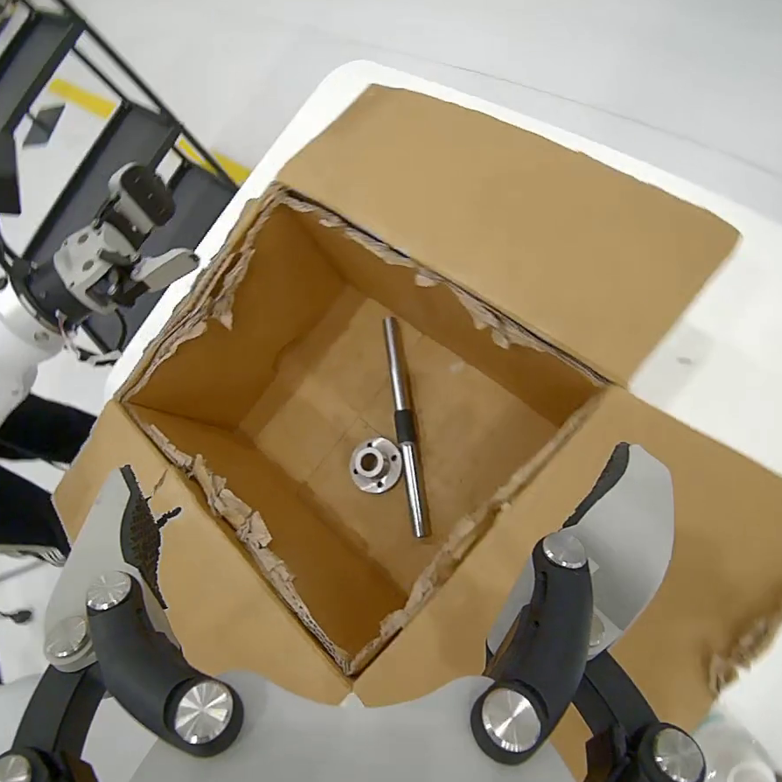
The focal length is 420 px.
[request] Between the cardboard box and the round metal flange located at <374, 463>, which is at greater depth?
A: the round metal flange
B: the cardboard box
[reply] A
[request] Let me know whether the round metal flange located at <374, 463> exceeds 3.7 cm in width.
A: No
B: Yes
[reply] B
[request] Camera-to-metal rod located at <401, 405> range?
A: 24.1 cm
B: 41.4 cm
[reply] B
